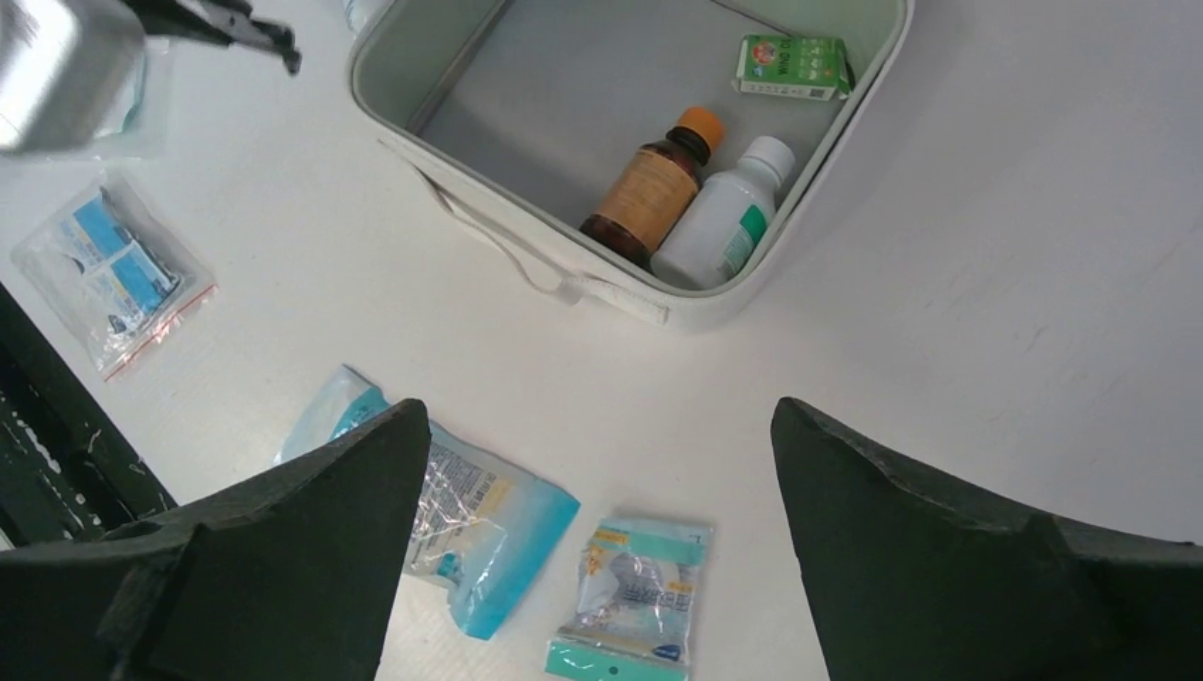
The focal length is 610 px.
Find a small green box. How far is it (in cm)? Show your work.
Location: (792, 68)
Edge pixels: (737, 60), (852, 72)
Size in pixels = √((852 − 737)² + (72 − 60)²) = 116 px
Real size ≈ 7.1 cm
Distance from the camera = focal length × real size ÷ size in pixels = 610 × 7.1 ÷ 116 = 37.3 cm
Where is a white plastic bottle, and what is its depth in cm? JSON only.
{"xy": [724, 220], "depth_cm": 33.3}
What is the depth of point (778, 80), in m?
0.37
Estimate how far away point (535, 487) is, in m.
0.35
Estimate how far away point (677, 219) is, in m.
0.35
